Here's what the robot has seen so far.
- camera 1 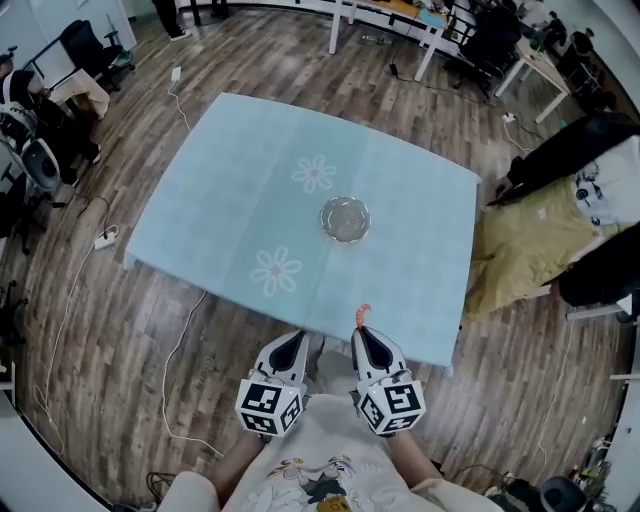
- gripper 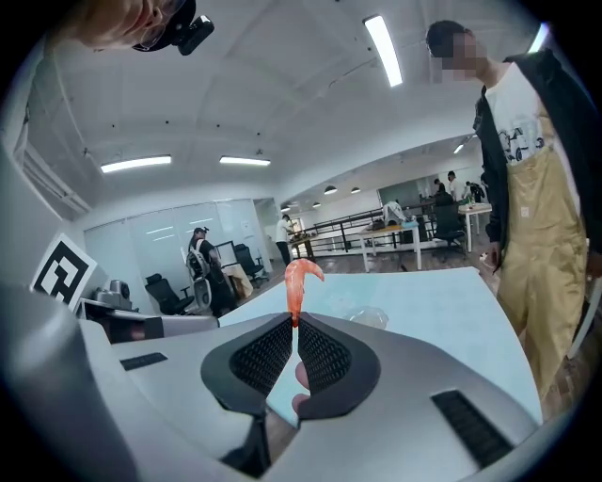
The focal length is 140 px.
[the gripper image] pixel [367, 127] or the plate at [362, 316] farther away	pixel [367, 127]
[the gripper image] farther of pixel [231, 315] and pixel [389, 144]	pixel [389, 144]
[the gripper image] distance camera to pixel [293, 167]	3.66 metres
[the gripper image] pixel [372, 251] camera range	2.98 metres
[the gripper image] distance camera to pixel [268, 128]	2.59 metres
